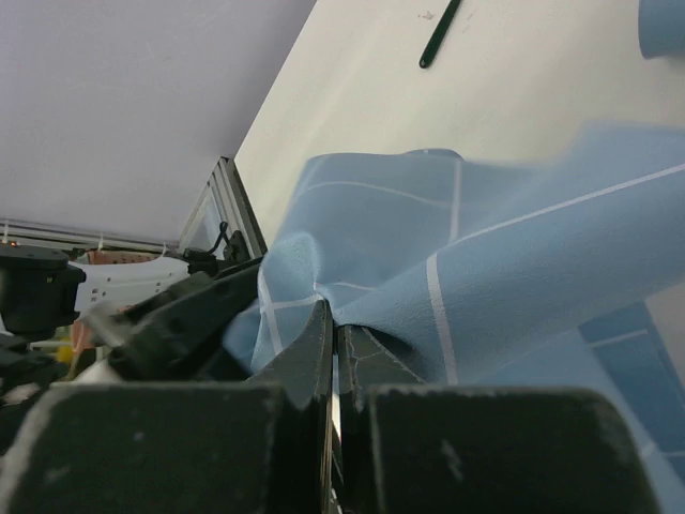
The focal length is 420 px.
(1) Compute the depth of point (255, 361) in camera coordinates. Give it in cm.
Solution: 18.6
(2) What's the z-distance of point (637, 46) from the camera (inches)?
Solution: 13.0
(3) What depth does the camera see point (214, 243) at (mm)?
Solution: 902
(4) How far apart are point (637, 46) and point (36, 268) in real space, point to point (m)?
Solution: 0.584
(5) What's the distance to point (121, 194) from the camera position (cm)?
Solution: 91.2
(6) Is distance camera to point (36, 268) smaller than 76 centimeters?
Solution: yes
